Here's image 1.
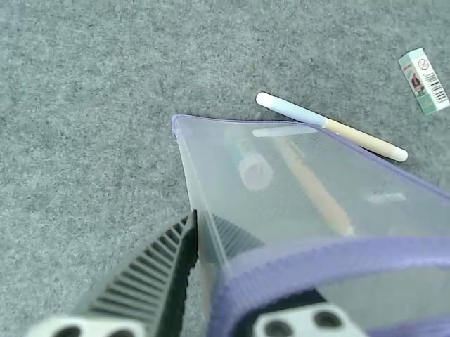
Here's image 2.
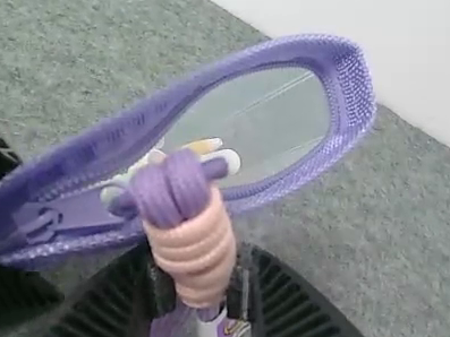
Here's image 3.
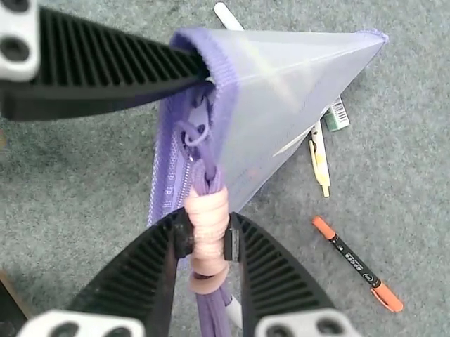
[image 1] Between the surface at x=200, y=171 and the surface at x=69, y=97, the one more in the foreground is the surface at x=200, y=171.
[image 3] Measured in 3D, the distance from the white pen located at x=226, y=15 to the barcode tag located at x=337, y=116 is 14.5 cm.
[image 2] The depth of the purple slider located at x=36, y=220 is 13.4 cm.
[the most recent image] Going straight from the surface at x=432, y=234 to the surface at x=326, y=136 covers 17.2 cm.
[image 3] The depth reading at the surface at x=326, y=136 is 33.1 cm.
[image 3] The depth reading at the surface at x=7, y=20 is 7.0 cm.
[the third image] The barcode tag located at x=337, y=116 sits 31.7 cm from the camera.
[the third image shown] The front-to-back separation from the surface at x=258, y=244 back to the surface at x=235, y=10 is 20.3 cm.
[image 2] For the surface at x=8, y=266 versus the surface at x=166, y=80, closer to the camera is the surface at x=8, y=266.
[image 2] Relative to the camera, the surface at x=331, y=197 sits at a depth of 41.8 cm.
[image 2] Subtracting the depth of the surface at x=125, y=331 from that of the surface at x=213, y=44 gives 38.1 cm.
